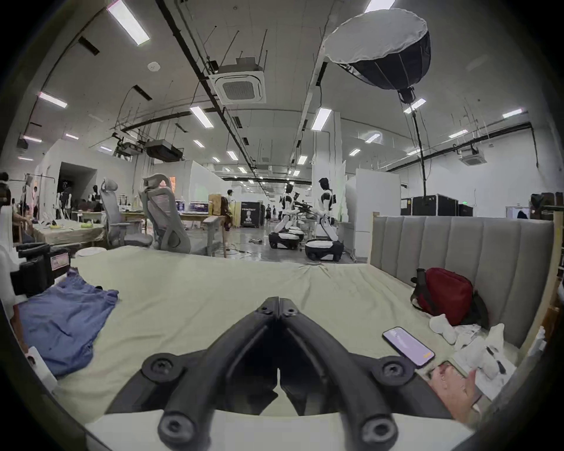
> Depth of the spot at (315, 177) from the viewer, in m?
roughly 5.900 metres
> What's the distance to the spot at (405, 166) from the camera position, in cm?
roughly 615.5 centimetres
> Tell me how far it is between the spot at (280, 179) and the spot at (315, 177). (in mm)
roughly 2403 millimetres
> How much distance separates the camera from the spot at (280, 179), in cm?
roughly 786.9 centimetres
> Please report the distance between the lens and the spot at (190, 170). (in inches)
roughly 244.2 inches
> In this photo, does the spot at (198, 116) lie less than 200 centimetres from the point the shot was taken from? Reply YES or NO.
NO
